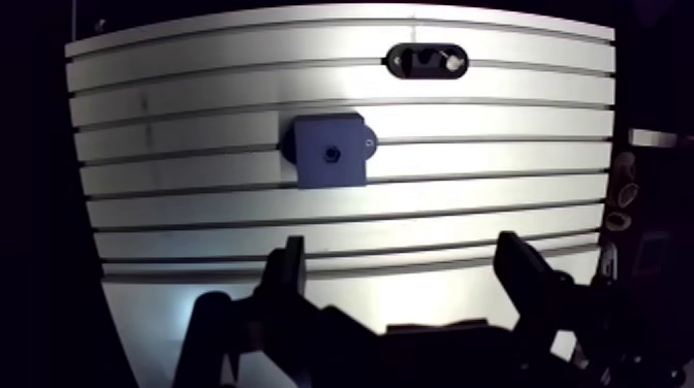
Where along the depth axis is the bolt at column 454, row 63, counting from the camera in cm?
42.9 cm
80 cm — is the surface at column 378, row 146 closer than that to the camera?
yes
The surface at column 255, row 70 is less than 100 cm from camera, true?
yes
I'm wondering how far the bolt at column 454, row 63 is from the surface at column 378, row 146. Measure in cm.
14.1 cm
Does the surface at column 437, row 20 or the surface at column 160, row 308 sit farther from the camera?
the surface at column 160, row 308
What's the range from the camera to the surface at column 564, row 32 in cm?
45.5 cm
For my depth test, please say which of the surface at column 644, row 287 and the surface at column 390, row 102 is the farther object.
the surface at column 644, row 287
